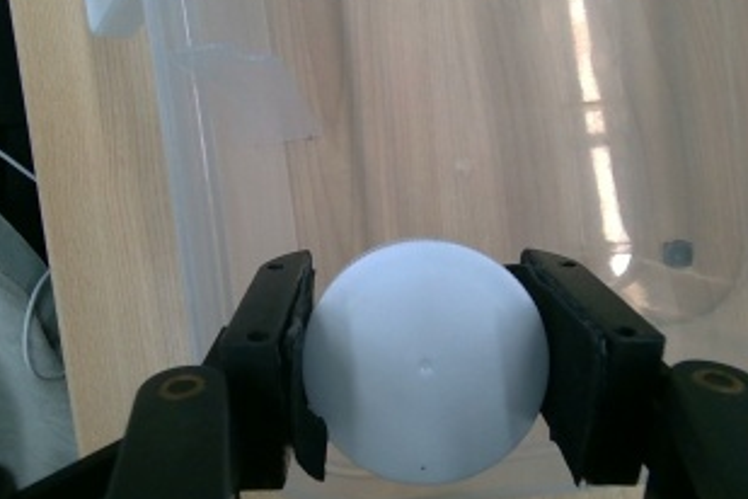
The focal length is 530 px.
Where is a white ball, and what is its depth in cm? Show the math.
Location: (424, 340)
Edges: (409, 480), (443, 242)
Size in the image = √((443 - 409)² + (480 - 242)²) = 240 px
Real size ≈ 3.9 cm
Depth = focal length · real size / size in the image = 530 · 3.9 / 240 = 8.6 cm
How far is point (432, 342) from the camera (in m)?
0.084
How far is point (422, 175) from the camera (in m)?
0.206
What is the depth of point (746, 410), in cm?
6.2
